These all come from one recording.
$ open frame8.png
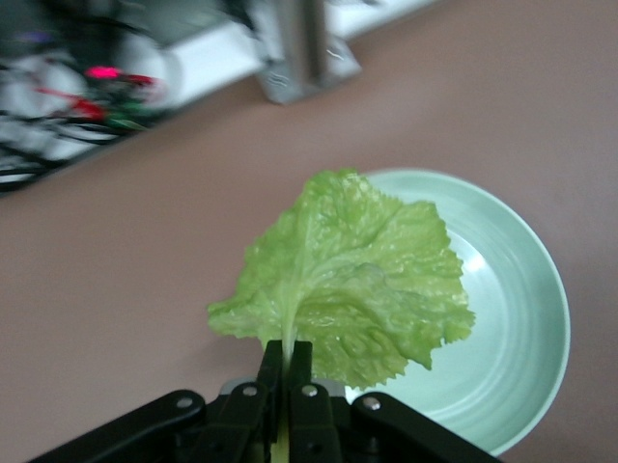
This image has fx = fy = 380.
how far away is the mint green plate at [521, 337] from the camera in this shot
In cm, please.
26
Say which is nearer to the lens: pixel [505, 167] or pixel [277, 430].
pixel [277, 430]
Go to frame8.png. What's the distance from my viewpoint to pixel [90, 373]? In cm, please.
28
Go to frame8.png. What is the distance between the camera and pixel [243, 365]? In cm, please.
28
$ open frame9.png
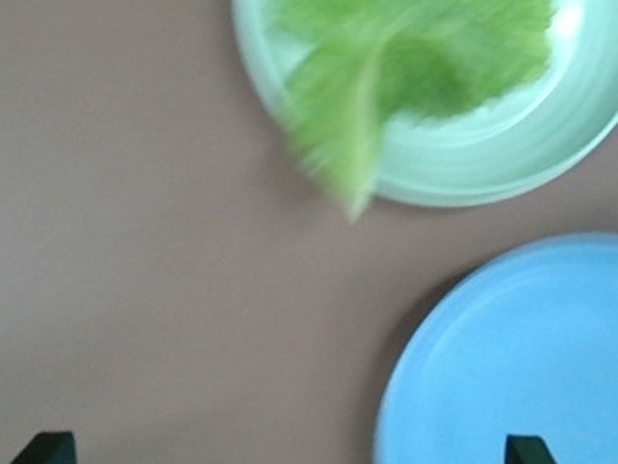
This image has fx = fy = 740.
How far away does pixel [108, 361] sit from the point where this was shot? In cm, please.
36
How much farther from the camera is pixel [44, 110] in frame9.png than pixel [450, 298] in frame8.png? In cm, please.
18
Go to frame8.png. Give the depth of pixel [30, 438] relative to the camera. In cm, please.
27
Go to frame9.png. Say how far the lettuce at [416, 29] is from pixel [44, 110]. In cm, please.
18
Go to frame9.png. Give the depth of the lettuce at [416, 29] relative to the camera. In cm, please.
34
